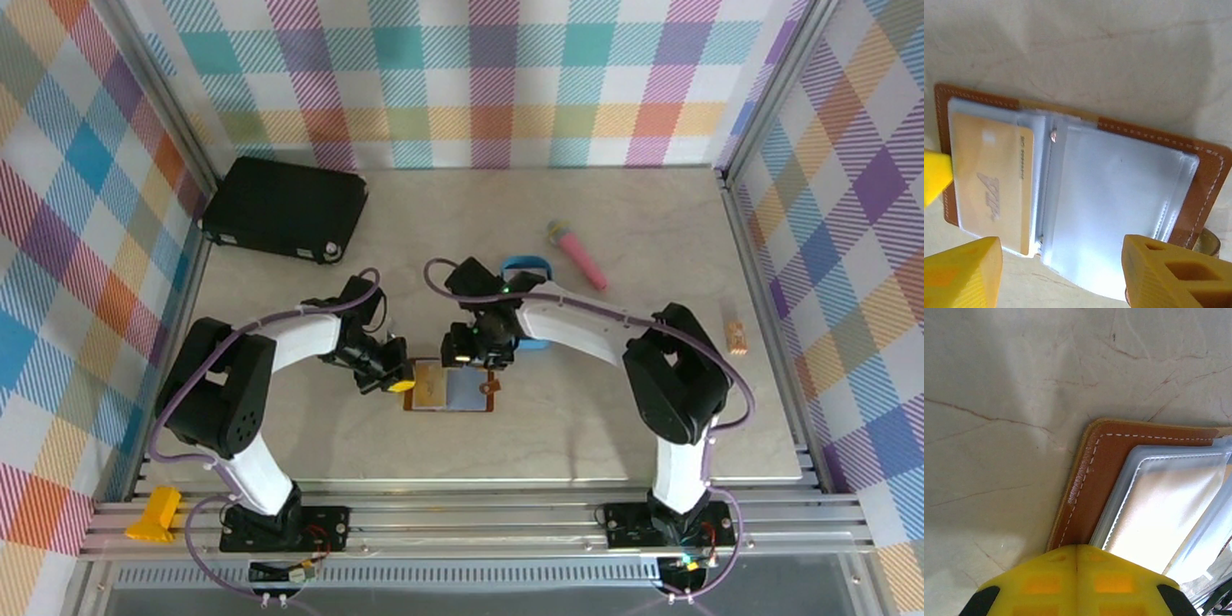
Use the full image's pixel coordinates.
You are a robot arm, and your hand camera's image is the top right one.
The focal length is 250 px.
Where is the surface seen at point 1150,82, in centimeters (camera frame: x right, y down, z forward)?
(3.2, -3.2, 11.4)

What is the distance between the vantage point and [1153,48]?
4.29 inches

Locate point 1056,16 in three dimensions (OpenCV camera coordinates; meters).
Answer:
(-0.010, -0.063, 0.114)

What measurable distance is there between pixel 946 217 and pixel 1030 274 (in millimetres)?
76

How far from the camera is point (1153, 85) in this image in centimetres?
11.4

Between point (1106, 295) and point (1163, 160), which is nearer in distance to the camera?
point (1163, 160)

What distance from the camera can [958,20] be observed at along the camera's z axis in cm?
12.8

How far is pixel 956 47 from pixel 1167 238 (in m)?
0.151

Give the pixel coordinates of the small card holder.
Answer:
(1112, 192)

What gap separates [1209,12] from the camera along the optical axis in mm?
99

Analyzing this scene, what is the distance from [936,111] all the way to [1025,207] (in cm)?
8.2

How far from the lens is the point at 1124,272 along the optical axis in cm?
9.3

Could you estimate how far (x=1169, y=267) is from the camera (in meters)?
0.073

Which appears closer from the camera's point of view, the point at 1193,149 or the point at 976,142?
the point at 1193,149

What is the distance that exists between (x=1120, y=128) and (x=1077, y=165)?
2.8 centimetres

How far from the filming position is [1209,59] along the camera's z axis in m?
0.105

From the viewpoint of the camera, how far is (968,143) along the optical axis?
141 millimetres

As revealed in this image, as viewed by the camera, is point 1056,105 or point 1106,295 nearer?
point 1056,105
